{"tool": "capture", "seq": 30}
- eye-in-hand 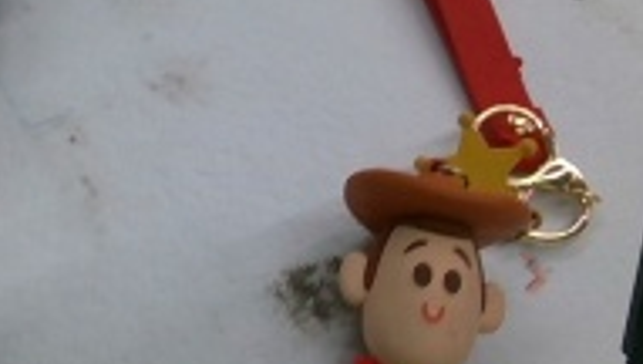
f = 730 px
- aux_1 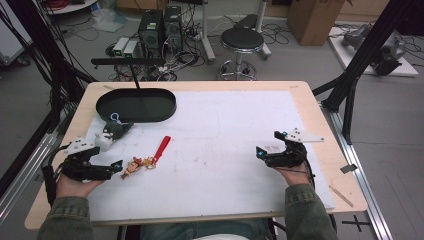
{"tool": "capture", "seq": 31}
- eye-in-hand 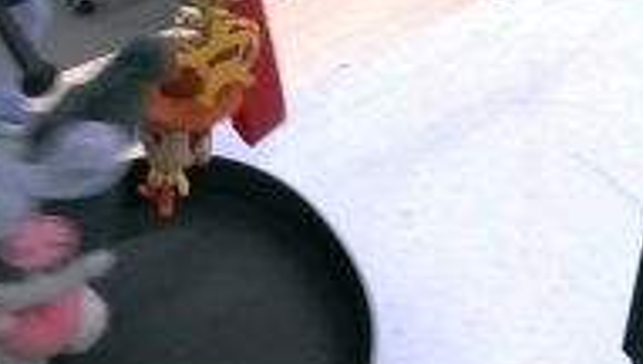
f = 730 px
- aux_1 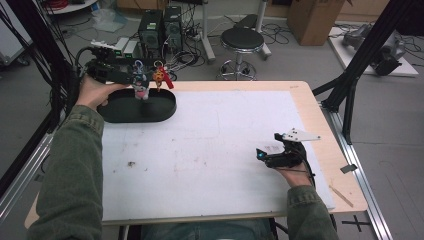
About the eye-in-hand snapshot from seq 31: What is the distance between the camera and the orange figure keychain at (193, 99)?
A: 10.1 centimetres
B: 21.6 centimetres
B

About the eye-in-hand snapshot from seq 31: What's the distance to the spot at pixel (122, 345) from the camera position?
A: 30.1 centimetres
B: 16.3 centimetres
A

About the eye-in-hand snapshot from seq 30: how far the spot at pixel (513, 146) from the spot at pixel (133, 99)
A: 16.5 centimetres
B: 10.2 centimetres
B

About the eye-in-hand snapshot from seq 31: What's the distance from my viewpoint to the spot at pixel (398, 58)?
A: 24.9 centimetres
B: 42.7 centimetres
B

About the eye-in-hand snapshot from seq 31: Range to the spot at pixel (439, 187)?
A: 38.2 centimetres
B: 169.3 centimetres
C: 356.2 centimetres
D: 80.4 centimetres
A

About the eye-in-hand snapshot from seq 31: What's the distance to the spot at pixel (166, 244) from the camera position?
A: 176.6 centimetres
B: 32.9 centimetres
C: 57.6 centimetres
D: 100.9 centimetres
B

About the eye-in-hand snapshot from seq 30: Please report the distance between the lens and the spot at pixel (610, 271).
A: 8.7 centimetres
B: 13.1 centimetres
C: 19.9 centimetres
C

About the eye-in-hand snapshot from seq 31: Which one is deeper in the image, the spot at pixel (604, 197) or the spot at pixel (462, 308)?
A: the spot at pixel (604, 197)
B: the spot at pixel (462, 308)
A

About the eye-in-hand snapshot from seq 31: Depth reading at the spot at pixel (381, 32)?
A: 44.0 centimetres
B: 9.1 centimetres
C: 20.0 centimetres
A

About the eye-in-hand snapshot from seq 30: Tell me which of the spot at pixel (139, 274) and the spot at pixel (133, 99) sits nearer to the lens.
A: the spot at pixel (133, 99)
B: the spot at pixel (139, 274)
B

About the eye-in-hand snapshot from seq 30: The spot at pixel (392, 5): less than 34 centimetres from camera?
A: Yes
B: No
A

